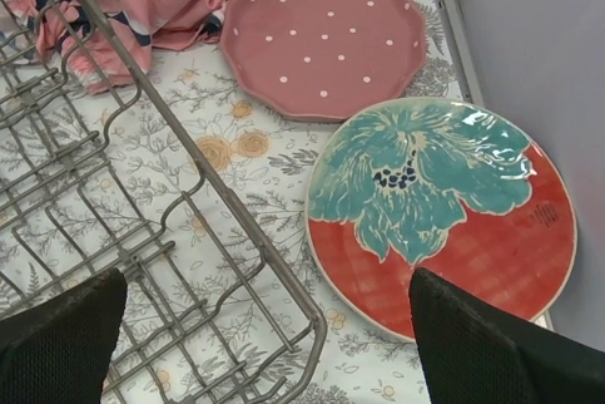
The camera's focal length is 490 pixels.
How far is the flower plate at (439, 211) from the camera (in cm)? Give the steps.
Physical size ≈ 21.6 cm
Edge pixels: (307, 235), (568, 194)
Size in the image = √((568 - 307)² + (235 - 194)²) = 264 px
Distance from the camera = focal length × physical size / size in the image = 490 × 21.6 / 264 = 40.1 cm
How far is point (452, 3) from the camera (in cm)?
52.9
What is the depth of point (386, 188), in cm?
42.1
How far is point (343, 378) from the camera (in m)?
0.376
